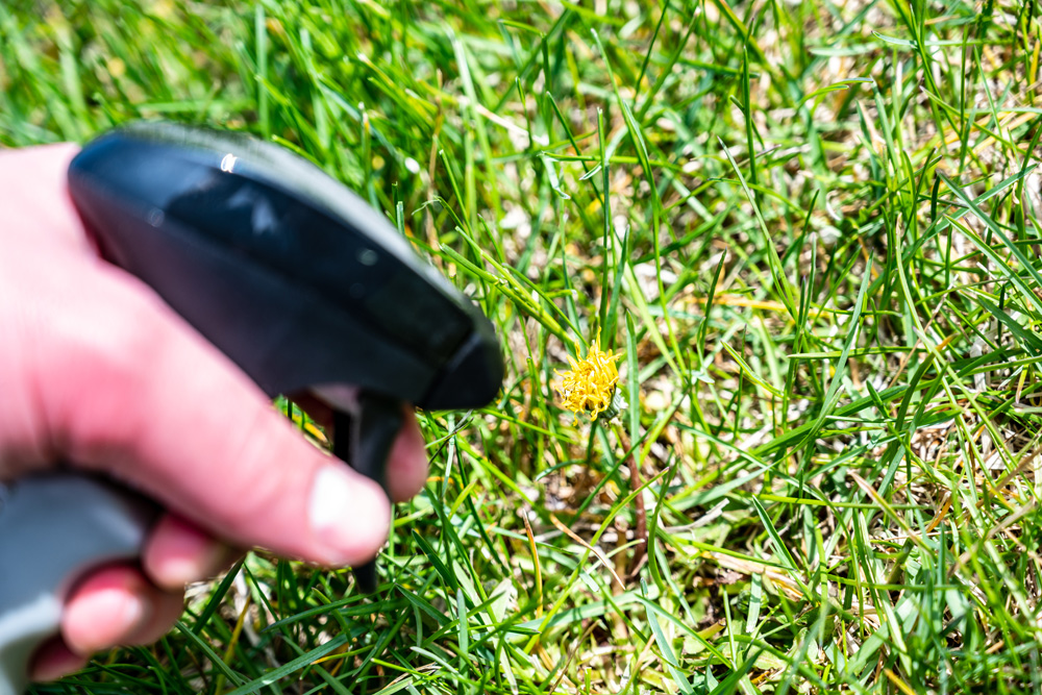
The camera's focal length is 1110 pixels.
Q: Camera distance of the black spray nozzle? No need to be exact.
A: The camera is 24 centimeters from the black spray nozzle.
